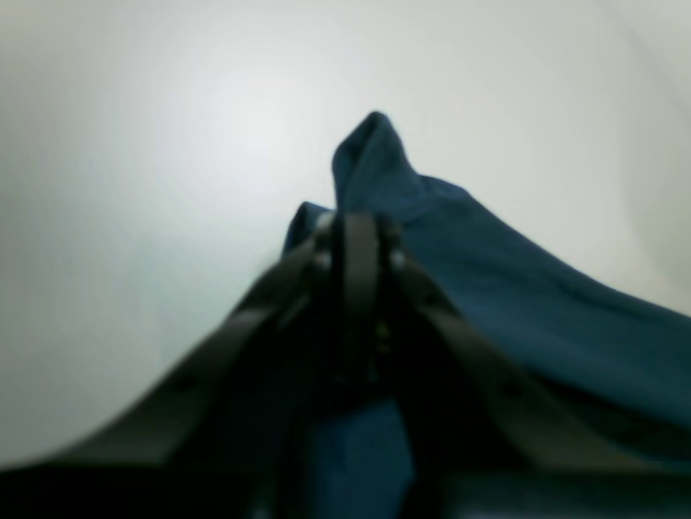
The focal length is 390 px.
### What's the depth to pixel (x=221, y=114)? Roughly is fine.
around 7 inches

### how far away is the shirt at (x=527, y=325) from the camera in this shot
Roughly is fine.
around 7 inches

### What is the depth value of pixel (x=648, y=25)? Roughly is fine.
around 11 inches

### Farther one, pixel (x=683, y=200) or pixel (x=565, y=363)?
pixel (x=683, y=200)

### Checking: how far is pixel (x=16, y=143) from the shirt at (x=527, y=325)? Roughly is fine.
around 9 inches

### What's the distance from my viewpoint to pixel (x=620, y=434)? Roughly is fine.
around 8 inches

